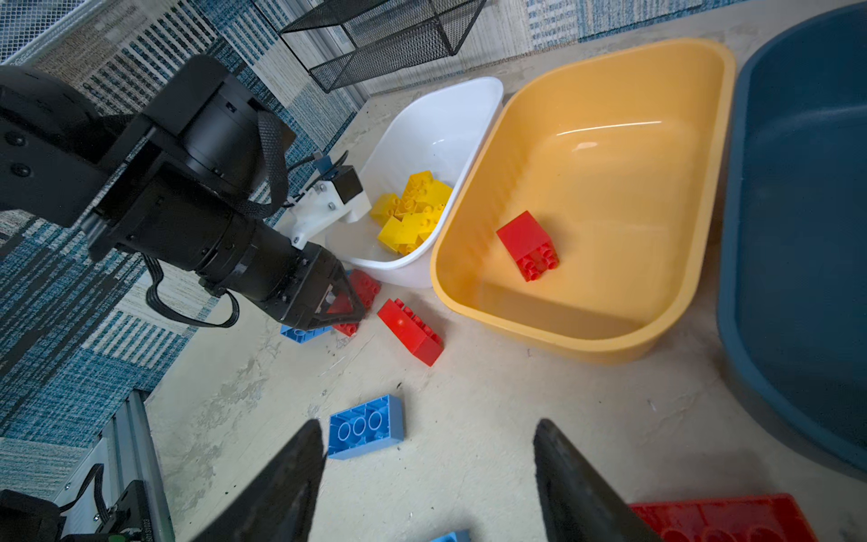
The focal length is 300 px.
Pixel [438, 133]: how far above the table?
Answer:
Around 0.018 m
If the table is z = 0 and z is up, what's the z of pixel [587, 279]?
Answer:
Around 0.000 m
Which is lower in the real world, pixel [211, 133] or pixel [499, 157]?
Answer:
Pixel [499, 157]
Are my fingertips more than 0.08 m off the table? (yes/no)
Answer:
Yes
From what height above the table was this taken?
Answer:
Around 0.236 m
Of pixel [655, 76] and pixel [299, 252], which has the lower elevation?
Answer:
Pixel [655, 76]
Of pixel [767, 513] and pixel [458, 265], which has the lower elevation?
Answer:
Pixel [767, 513]
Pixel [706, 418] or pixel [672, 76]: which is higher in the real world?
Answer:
Pixel [672, 76]
